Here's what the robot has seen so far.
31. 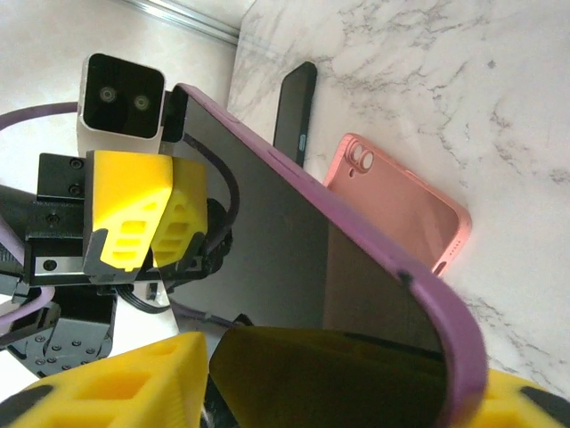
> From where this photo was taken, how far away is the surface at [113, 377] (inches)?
2.8 inches.
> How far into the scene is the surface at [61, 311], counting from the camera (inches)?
9.9 inches.
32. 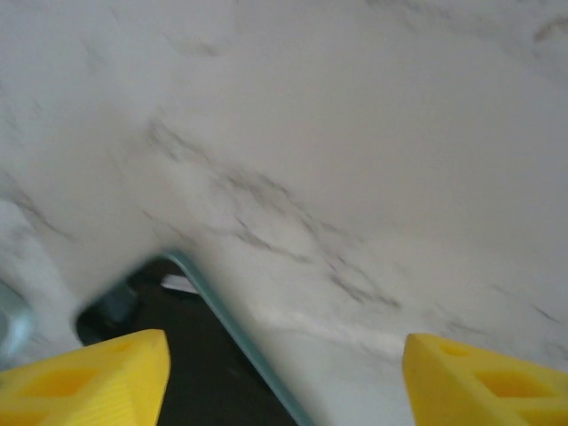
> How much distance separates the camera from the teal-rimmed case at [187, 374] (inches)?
6.1 inches.
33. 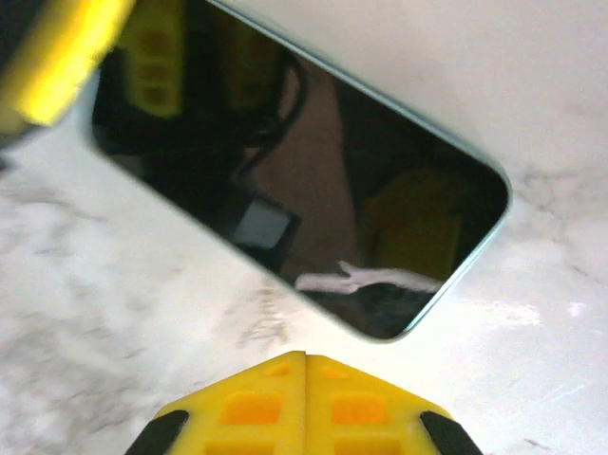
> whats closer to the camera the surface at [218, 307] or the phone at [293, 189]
The phone at [293, 189].
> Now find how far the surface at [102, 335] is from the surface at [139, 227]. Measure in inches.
2.8 inches.
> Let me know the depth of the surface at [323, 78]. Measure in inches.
4.8 inches.
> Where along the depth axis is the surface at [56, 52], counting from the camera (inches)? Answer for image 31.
25.4 inches.
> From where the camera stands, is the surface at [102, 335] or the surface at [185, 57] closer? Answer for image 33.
The surface at [185, 57].
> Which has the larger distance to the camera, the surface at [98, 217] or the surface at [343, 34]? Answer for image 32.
The surface at [98, 217].
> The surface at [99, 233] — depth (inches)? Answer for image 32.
6.3 inches.
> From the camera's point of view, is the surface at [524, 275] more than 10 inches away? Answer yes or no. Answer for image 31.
No.
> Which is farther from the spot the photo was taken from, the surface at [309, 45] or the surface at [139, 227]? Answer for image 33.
The surface at [139, 227].
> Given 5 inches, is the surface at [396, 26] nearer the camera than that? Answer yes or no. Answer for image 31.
No.
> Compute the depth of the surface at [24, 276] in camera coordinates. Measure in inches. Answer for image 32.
6.9 inches.
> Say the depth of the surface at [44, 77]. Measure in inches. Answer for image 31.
25.1 inches.
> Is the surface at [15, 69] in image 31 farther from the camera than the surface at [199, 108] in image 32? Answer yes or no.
Yes.
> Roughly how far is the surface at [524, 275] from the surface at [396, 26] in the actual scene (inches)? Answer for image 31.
8.8 inches.
